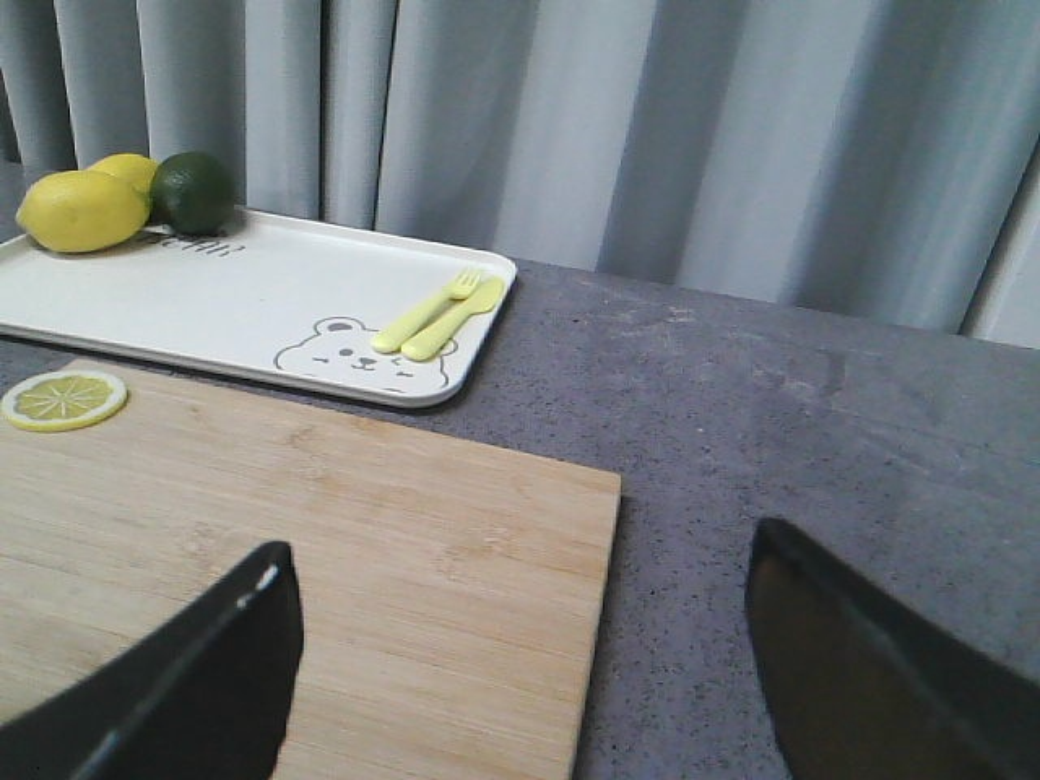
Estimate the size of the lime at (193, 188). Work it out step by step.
Real span ≈ 6.9 cm
Edges: (193, 151), (193, 234)
Apparent span = 234 - 151 = 83 px
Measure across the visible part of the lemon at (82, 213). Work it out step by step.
Real span ≈ 6.2 cm
Edges: (82, 171), (82, 251)
Apparent span = 251 - 171 = 80 px
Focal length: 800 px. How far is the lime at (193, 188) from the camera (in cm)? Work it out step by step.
Depth = focal length * real span / apparent span = 800 * 6.9 / 83 = 66.5 cm
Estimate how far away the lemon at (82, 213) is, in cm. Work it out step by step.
Depth = focal length * real span / apparent span = 800 * 6.2 / 80 = 62.0 cm
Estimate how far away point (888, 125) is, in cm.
67.6
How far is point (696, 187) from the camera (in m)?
0.748
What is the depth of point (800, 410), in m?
0.553
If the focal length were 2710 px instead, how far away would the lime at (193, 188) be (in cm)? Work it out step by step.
Depth = focal length * real span / apparent span = 2710 * 6.9 / 83 = 225.3 cm
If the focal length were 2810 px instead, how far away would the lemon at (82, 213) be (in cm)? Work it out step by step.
Depth = focal length * real span / apparent span = 2810 * 6.2 / 80 = 217.8 cm
